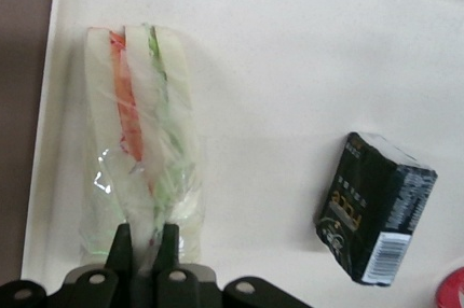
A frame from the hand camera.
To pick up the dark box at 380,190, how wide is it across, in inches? Best guess: 2.1 inches.
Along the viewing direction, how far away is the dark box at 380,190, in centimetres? Roughly 22.4 centimetres from the viewpoint.
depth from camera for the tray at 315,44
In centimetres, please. Maybe 24.3 centimetres.
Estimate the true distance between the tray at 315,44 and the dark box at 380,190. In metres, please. 0.088 metres or so.
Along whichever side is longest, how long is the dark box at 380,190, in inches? Probably 3.0 inches.
